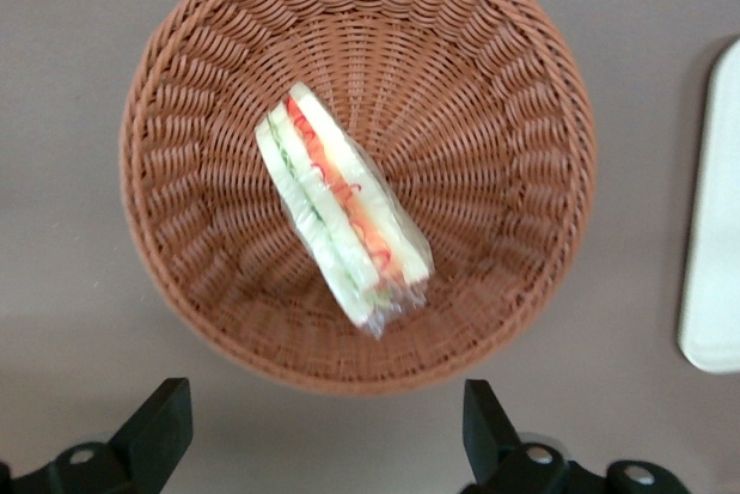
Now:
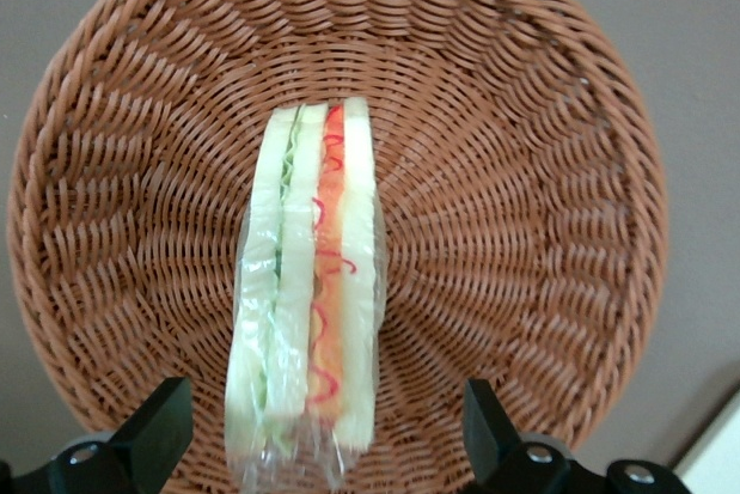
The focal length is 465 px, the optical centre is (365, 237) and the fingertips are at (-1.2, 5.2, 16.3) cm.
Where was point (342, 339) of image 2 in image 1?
[377, 228]
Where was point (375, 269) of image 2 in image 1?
[372, 178]
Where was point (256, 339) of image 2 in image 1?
[331, 259]
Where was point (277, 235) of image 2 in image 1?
[306, 199]
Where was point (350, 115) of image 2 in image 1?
[299, 98]
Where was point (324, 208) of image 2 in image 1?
[321, 165]
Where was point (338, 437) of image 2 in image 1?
[408, 279]
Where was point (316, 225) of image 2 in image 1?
[323, 178]
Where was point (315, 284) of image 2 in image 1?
[344, 211]
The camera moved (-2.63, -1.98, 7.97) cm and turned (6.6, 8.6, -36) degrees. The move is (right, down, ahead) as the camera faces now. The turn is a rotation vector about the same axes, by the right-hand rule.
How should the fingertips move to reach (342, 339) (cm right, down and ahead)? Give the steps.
Match in image 1: (377, 228)
Lens distortion: small
Without the rotation = (377, 228) rotated by (-6.6, -8.6, 36) degrees = (298, 266)
Shift in y = 266 - 339 = -73 px
Pixels from centre = 266 - 237 = 29 px
Depth = (focal length * move down - pixels from centre * move ahead) / shift = (465 * (-1.98) - 29 * 7.97) / (-73) = (-920.7 - 231.13) / (-73) = -1151.83 / (-73) = 15.8 cm
Right of the camera = (x - centre x) * depth / focal length = (342 - 365) * 15.8 / 465 = -0.8 cm
Down from the camera = (y - centre y) * depth / focal length = (339 - 237) * 15.8 / 465 = 3.5 cm
Offset = (right, down, depth) - fingertips = (-0.8, 3.5, 15.8) - (-1.2, 5.2, 16.3) = (0.4, -1.7, -0.5) cm
Is that point where the fingertips would close? no
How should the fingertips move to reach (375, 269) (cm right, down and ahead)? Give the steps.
Match in image 1: (372, 178)
Lens distortion: small
Without the rotation = (372, 178) rotated by (-6.6, -8.6, 36) degrees = (324, 222)
Shift in x = 324 - 375 = -51 px
Pixels from centre = 324 - 365 = -41 px
Depth = (focal length * move right - pixels from centre * move ahead) / shift = (465 * (-2.63) - (-41) * 7.97) / (-51) = (-1222.95 - (-326.77)) / (-51) = -896.18 / (-51) = 17.6 cm
Right of the camera = (x - centre x) * depth / focal length = (375 - 365) * 17.6 / 465 = 0.4 cm
Down from the camera = (y - centre y) * depth / focal length = (269 - 237) * 17.6 / 465 = 1.2 cm
Offset = (right, down, depth) - fingertips = (0.4, 1.2, 17.6) - (-1.2, 5.2, 16.3) = (1.6, -4.0, 1.3) cm
Is that point where the fingertips would close? no
